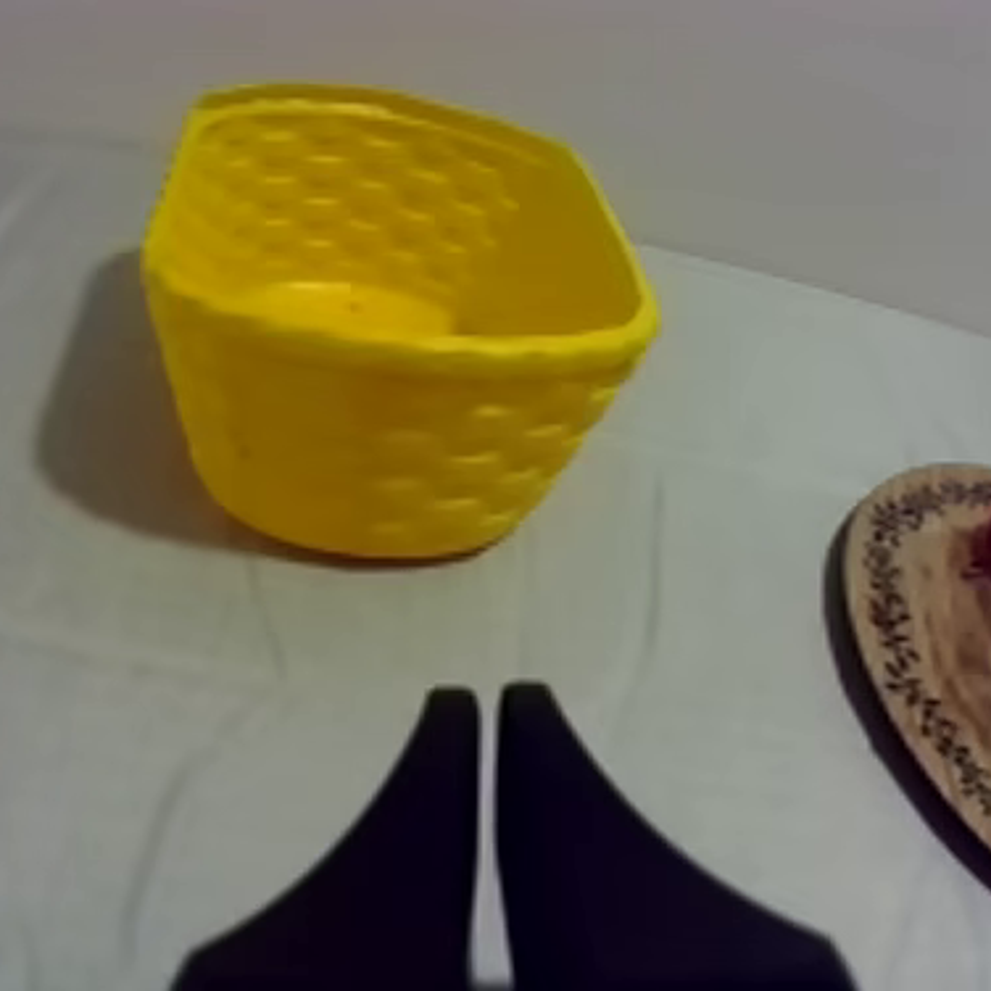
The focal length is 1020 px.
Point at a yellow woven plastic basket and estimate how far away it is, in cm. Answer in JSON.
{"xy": [399, 293], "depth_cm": 55.6}
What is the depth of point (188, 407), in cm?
36.8
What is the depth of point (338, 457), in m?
0.358
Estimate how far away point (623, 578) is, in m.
0.440
